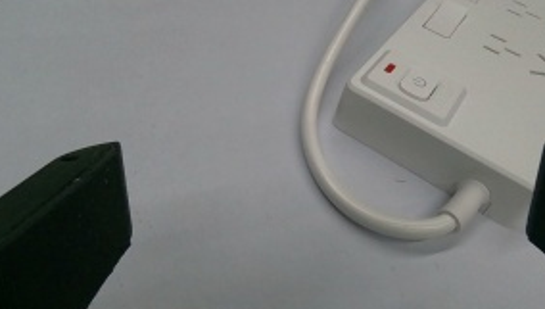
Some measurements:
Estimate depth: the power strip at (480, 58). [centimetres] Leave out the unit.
18.6
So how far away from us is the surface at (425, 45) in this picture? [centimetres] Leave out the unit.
18.8
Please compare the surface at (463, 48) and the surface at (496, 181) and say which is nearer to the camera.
surface at (496, 181)
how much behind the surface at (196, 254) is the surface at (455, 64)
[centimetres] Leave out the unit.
3.8
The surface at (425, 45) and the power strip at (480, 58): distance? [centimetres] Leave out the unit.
2.7
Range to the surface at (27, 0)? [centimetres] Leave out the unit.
21.8
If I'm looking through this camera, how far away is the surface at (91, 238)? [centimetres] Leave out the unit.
7.8
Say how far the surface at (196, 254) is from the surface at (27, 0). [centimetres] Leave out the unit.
16.6
